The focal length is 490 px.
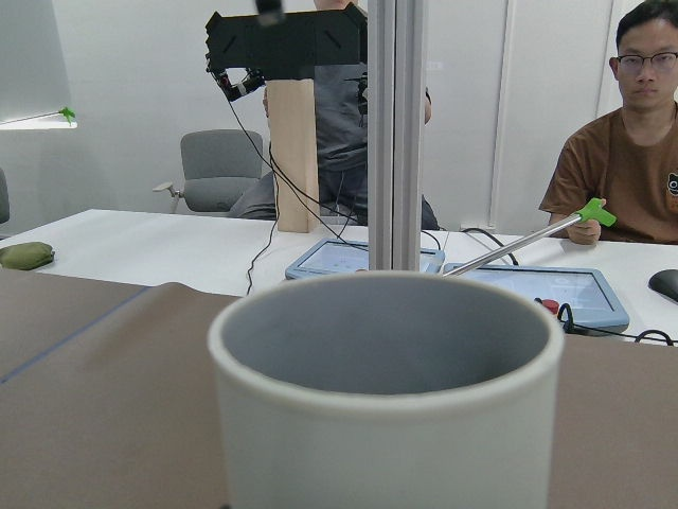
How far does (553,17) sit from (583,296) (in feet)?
5.712

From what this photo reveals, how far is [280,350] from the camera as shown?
0.487 ft

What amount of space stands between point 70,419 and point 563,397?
1.614 feet

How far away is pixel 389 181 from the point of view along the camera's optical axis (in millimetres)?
576

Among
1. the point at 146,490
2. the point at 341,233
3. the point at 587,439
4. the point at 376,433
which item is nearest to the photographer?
the point at 376,433

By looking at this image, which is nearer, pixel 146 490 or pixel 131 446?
pixel 146 490

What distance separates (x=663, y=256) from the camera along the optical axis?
110.4cm

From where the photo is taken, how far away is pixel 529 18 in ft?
7.046

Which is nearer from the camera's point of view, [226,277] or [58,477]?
[58,477]

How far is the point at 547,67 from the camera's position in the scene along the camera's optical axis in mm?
2199

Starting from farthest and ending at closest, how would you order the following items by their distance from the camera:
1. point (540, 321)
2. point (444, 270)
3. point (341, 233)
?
point (341, 233)
point (444, 270)
point (540, 321)

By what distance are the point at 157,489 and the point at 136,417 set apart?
0.341 ft

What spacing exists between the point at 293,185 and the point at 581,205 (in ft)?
2.782

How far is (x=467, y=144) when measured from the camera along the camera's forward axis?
7.871 ft

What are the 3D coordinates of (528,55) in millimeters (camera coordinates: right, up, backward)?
(844, 887, -2200)

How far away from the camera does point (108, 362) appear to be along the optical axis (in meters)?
0.579

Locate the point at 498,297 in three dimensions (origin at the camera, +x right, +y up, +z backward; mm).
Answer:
(47, -13, -144)

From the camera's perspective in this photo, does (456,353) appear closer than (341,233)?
Yes

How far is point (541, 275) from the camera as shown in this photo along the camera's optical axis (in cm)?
95.8

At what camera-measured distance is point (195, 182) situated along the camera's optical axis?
8.458ft

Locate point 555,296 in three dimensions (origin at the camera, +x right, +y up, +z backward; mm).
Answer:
(384, -77, -873)

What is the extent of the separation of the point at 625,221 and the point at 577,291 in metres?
0.674

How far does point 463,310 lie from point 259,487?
0.080 m
